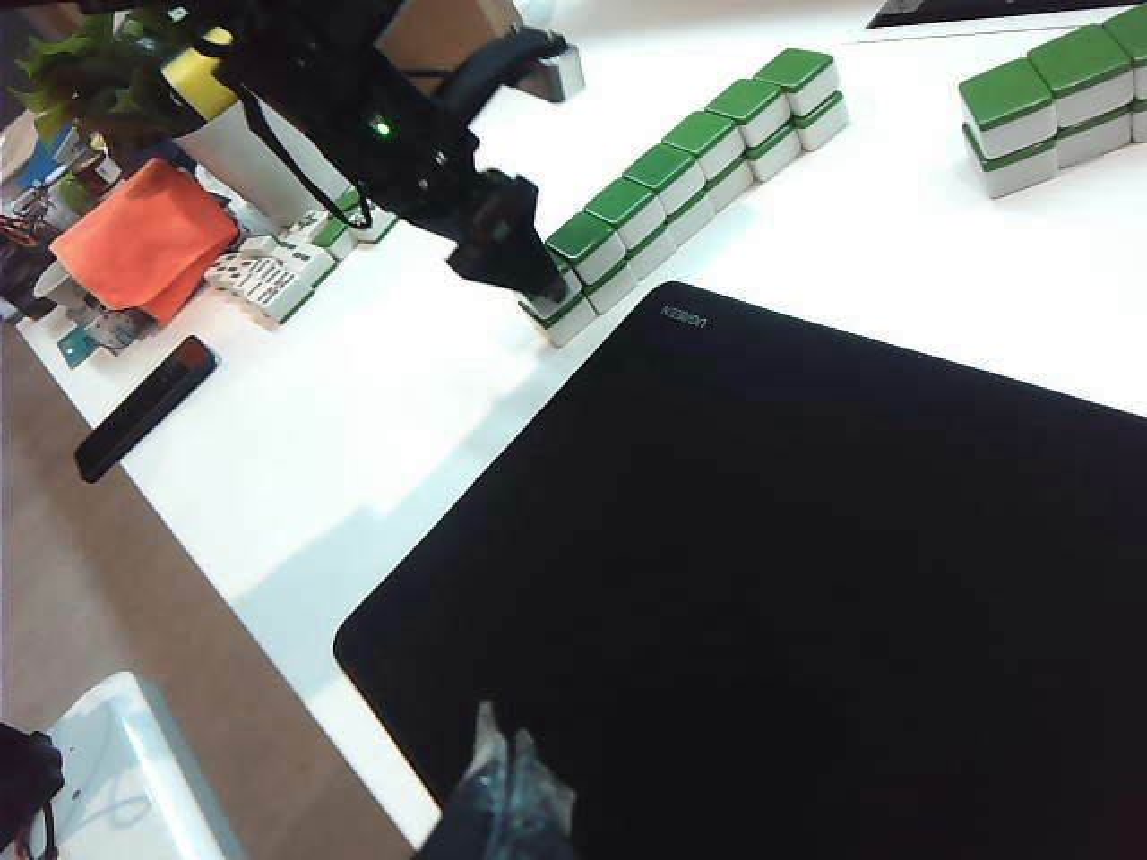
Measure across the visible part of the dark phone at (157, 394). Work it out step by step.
True span ≈ 15.5 cm
Opposite edges: (79, 470), (207, 347)
Span in the image = √((207 − 79)² + (470 − 347)²) = 178 px
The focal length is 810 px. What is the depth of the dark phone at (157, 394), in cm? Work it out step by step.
Distance from the camera = focal length × true span / span in the image = 810 × 15.5 / 178 = 70.5 cm
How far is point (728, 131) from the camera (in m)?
0.493
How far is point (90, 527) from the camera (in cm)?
234.9
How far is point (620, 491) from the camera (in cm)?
40.5
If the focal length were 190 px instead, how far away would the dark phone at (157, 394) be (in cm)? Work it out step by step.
Distance from the camera = focal length × true span / span in the image = 190 × 15.5 / 178 = 16.5 cm
